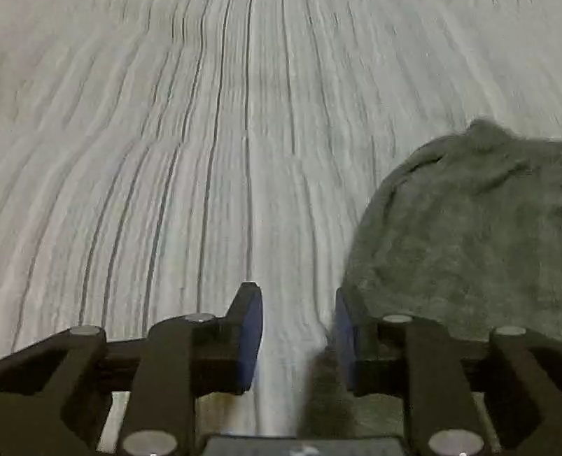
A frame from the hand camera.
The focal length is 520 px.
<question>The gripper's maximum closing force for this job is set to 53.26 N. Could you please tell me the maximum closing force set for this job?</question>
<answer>53.26 N</answer>
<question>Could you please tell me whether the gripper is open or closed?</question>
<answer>The gripper is open.</answer>
<question>From where this photo was taken, how far away is the point at (471, 433) in m?</question>
<answer>0.064m.</answer>
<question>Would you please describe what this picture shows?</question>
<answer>The picture shows a dark two-fingered gripper in front of a pale fabric with ribbed lines, with a greenish-grey piece of cloth on the right.</answer>
<question>Ranking the spot at (209, 57) and the point at (303, 257) by distance from the camera, which comes out farther?</question>
<answer>The spot at (209, 57).</answer>
